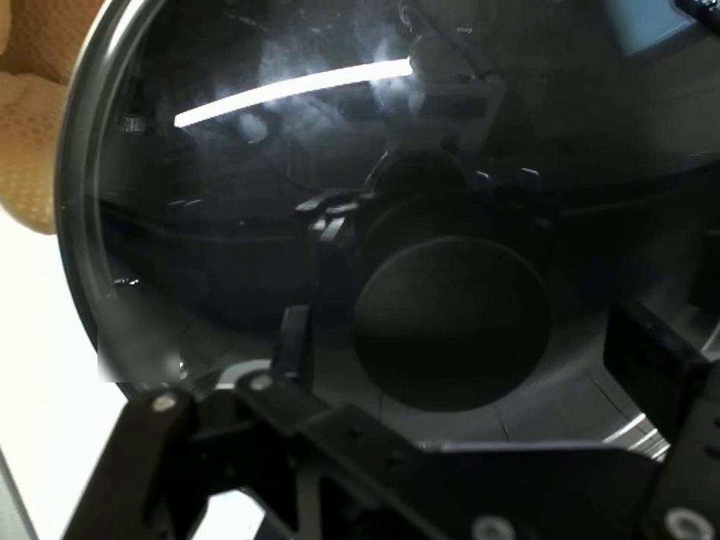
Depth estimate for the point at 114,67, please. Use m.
0.189 metres
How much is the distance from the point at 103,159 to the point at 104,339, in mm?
72 millimetres
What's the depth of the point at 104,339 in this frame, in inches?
8.7 inches
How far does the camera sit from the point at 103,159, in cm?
20.6 centimetres
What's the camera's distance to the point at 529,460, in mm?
90 millimetres
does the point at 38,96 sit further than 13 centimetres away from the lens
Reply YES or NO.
YES
